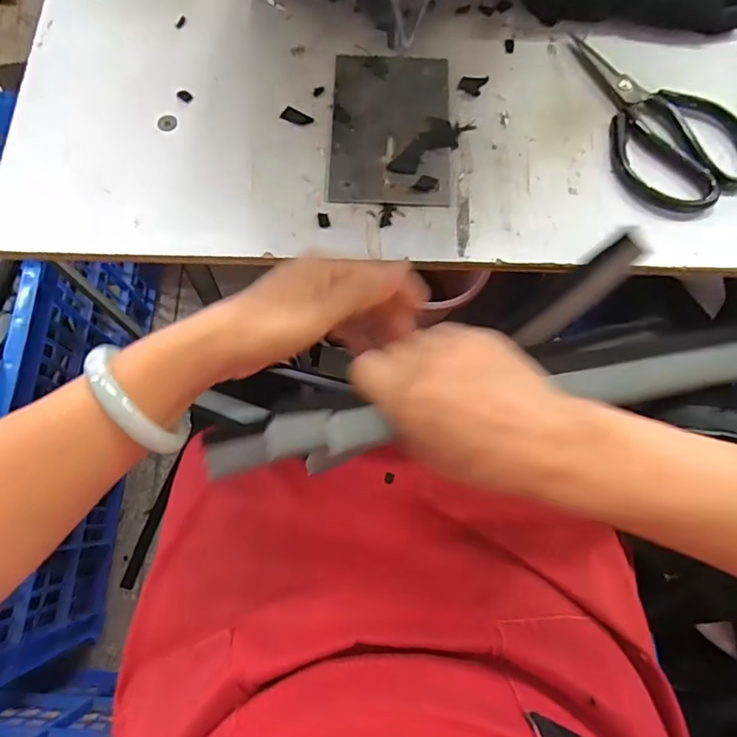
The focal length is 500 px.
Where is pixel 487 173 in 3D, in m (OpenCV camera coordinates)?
(0.092, -0.151, 0.387)

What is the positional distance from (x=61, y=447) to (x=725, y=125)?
1.677 ft

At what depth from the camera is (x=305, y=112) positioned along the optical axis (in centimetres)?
39.7

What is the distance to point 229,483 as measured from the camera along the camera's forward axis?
0.47 meters

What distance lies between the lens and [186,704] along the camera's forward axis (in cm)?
37.5

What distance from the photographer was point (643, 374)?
31.4 centimetres

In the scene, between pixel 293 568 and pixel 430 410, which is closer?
pixel 430 410

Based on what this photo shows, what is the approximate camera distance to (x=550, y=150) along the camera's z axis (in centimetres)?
39.6

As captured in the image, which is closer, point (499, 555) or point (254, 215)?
point (254, 215)

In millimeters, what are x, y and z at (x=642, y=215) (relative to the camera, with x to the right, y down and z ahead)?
(206, -116, 381)

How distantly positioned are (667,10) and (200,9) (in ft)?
1.30

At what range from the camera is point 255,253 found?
1.187 feet

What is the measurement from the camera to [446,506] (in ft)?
1.58

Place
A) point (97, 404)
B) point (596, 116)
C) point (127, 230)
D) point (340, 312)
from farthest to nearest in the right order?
point (596, 116)
point (127, 230)
point (340, 312)
point (97, 404)

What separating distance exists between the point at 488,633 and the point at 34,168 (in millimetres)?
493

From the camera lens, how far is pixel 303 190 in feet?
1.24

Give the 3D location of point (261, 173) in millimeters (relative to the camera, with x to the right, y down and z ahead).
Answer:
(-83, -151, 382)

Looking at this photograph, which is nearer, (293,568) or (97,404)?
(97,404)

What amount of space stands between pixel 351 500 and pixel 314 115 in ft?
1.12

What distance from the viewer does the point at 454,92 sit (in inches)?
15.99

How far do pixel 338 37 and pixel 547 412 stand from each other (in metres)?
0.37

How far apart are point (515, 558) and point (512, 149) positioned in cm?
33.9

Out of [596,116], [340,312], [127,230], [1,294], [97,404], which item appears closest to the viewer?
[97,404]
